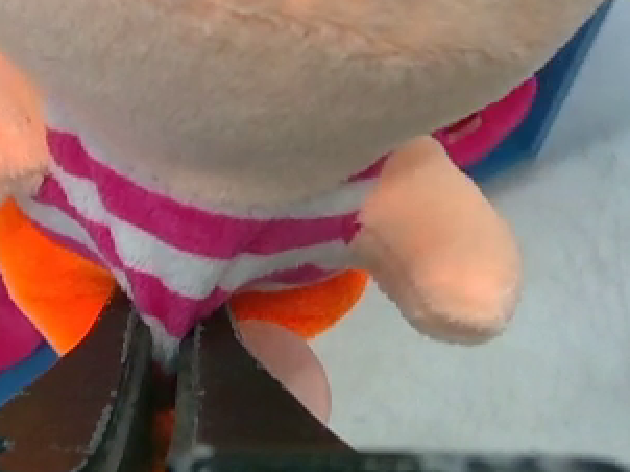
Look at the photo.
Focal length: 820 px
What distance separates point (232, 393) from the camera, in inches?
3.5 in.
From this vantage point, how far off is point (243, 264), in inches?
4.5 in.
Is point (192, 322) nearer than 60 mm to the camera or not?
Nope.
